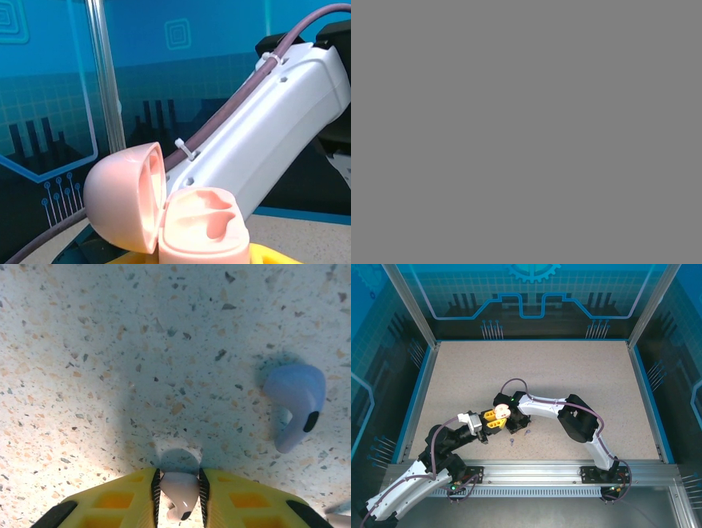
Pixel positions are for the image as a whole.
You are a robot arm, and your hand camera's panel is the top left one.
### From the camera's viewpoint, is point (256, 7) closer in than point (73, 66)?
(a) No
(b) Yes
b

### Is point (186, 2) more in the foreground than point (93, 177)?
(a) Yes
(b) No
b

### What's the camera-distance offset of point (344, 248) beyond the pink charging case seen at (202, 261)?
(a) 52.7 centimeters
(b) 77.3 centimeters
a

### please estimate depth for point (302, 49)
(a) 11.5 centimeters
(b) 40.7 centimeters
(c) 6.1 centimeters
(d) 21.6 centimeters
d

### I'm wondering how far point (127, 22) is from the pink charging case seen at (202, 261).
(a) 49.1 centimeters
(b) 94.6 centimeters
b

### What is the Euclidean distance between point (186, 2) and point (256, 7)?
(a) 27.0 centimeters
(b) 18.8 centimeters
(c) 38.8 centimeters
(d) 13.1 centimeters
b

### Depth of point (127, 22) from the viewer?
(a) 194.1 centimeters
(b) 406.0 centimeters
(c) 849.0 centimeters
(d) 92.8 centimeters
d

